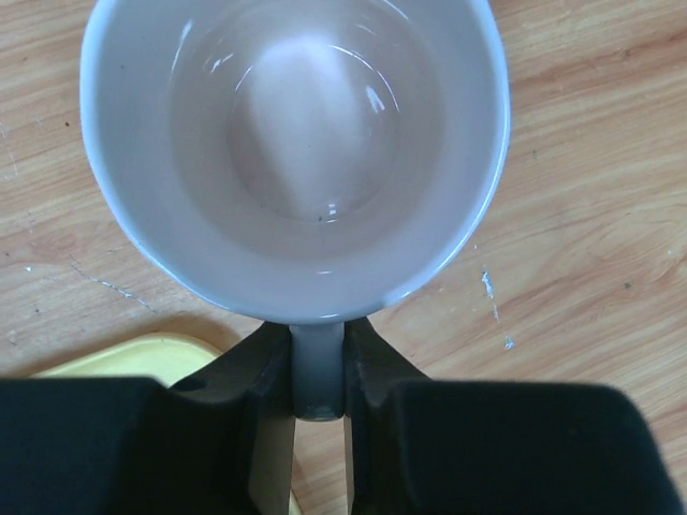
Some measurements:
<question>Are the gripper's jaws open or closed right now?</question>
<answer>Closed on a handle</answer>
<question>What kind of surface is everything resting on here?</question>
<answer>It is a light brown wood-grain surface with a few scratches and specks.</answer>
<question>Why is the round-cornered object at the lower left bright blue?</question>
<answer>The round-cornered object at the lower left is actually pale yellow, not blue.</answer>
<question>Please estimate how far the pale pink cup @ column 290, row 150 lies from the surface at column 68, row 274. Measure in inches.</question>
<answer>4.2 inches</answer>
